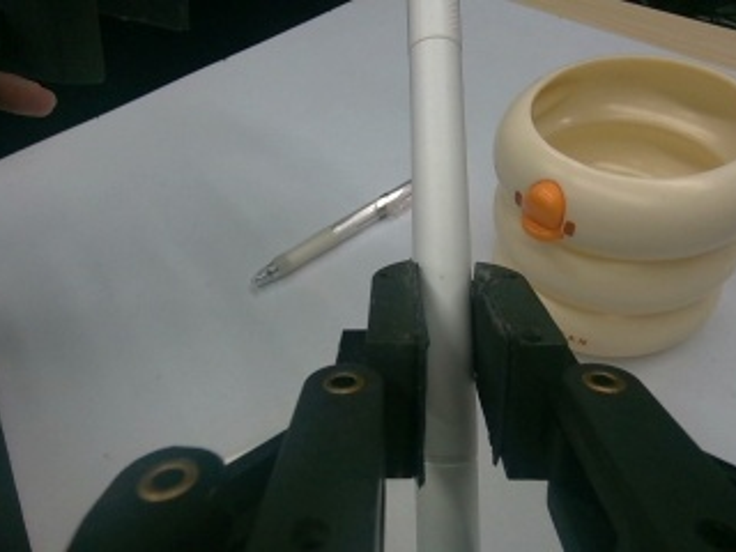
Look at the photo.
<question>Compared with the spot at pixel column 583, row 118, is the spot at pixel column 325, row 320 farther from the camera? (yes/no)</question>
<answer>yes</answer>
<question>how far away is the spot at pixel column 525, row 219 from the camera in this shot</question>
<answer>~0.175 m</answer>
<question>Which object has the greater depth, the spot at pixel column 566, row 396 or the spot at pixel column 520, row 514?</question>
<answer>the spot at pixel column 520, row 514</answer>
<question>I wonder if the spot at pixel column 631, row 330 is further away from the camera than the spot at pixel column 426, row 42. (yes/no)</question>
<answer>yes</answer>
